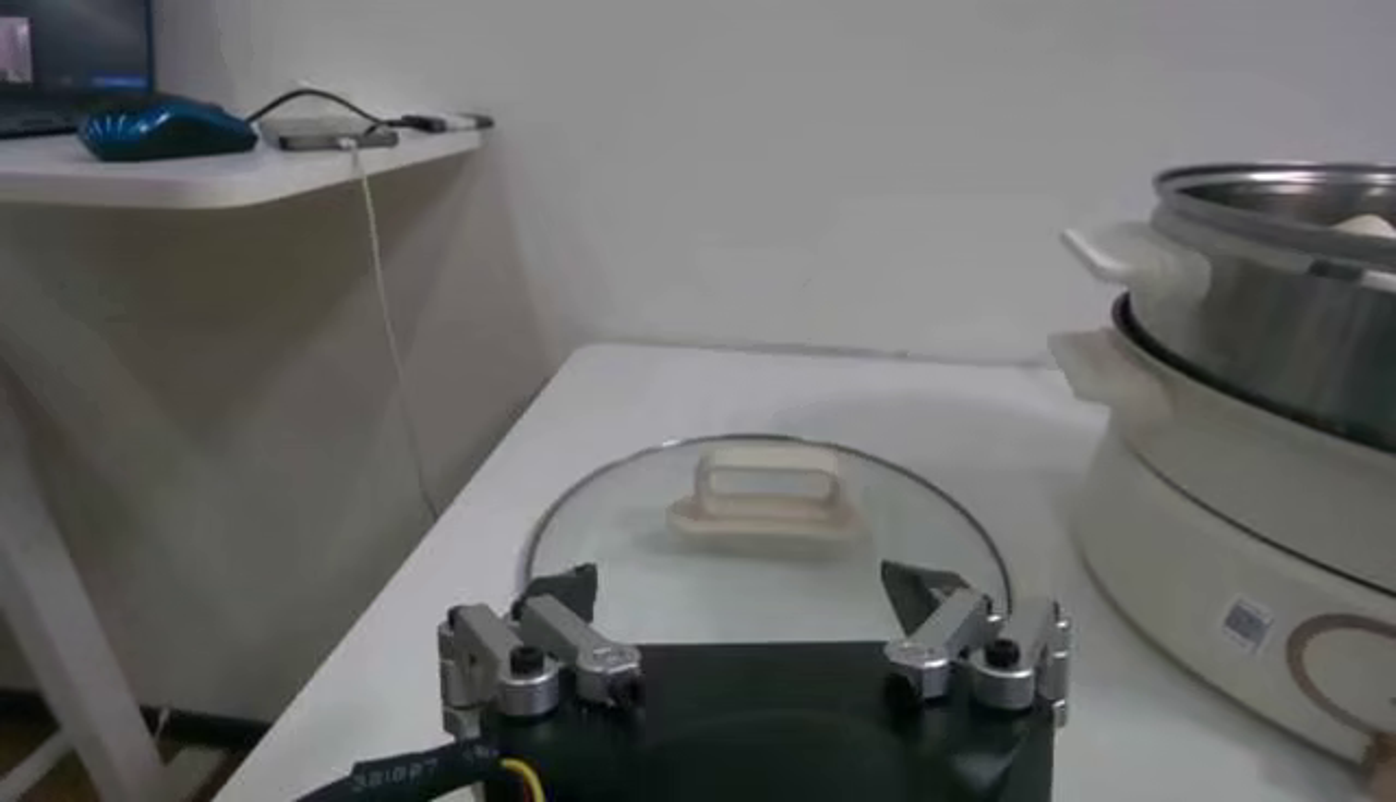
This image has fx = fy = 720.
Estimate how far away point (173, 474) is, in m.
0.928
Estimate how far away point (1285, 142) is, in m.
0.597
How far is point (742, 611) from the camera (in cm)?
38.8
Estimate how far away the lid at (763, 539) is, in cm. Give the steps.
True size ≈ 28.4 cm
Edges: (533, 539), (989, 539)
Size in the image = 989 - 533 = 456 px
Depth = focal length × true size / size in the image = 720 × 28.4 / 456 = 44.8 cm
